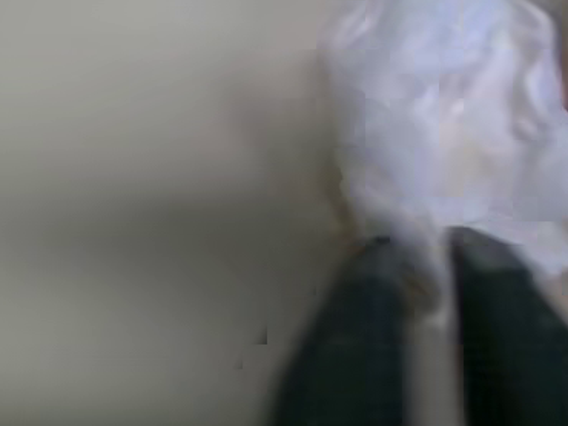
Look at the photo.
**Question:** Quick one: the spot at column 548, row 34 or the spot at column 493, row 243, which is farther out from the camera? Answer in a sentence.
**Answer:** The spot at column 548, row 34 is deeper.

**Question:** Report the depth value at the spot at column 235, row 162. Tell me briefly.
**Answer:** Somewhere near 12.0 cm.

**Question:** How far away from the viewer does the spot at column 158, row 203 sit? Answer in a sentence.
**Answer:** I'd estimate 11.4 cm.

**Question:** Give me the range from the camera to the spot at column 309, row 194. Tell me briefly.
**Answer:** 11.7 cm from the camera.

